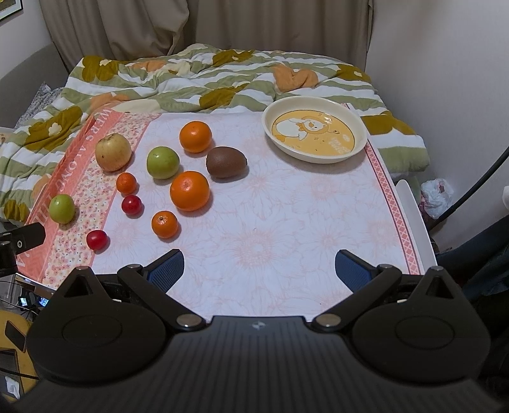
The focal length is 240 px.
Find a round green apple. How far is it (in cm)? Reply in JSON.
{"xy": [163, 162], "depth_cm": 34.6}
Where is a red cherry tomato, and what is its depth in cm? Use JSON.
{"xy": [96, 238], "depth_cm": 28.2}
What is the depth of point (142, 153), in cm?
41.9
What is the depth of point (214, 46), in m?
1.306
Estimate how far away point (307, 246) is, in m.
0.303
